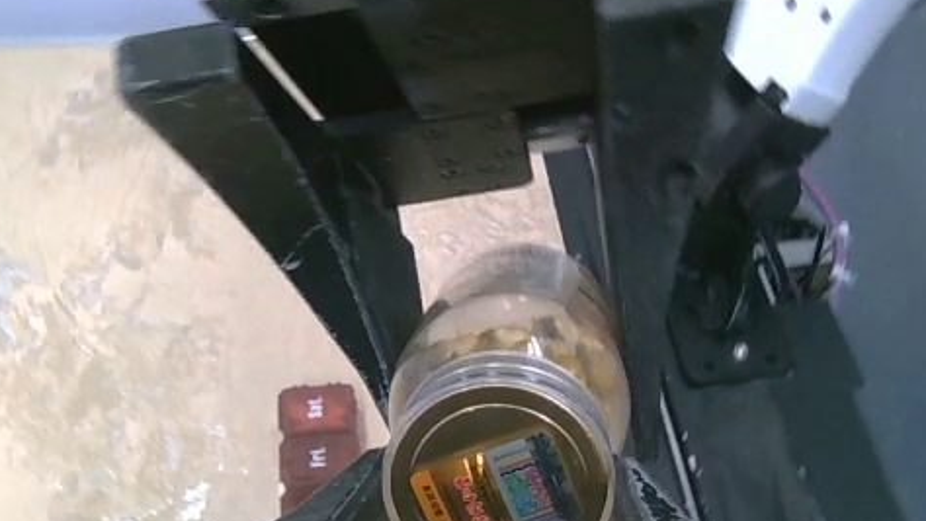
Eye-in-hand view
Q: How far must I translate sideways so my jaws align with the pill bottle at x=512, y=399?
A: From here, 0.3 cm right.
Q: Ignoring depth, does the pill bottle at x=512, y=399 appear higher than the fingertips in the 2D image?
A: Yes.
